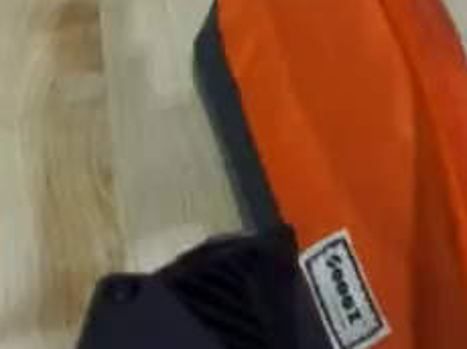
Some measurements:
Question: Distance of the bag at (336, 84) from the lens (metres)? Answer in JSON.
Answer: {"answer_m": 0.244}

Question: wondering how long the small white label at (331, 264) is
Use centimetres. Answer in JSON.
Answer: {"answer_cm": 3.7}

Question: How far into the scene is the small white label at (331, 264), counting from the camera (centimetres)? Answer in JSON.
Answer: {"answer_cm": 23.5}

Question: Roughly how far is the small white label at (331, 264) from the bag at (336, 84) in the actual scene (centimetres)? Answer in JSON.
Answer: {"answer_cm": 5.9}

